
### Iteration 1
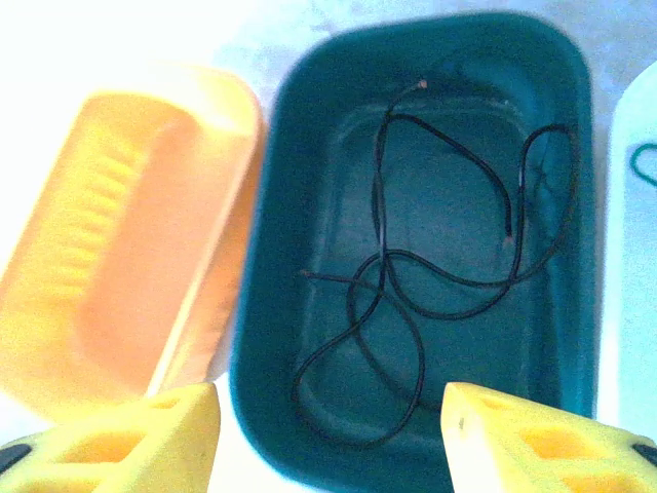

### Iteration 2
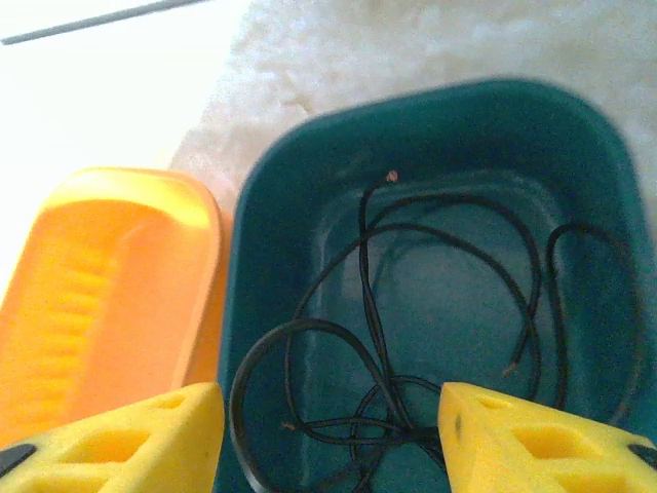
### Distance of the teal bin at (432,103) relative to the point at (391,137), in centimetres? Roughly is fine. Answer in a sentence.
That's roughly 3 cm.

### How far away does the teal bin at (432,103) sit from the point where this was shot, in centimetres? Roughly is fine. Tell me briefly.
Close to 18 cm.

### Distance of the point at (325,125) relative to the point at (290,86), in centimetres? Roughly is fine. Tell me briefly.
approx 12 cm

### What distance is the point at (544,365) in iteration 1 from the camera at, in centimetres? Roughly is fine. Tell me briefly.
Somewhere near 20 cm.

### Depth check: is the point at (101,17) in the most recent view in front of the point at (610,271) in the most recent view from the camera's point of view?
No.

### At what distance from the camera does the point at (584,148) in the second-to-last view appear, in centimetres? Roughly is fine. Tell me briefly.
Approximately 18 cm.

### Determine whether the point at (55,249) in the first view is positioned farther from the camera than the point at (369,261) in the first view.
Yes.

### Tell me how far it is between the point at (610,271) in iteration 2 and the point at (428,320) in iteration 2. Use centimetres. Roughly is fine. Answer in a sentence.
It comes to 9 cm.

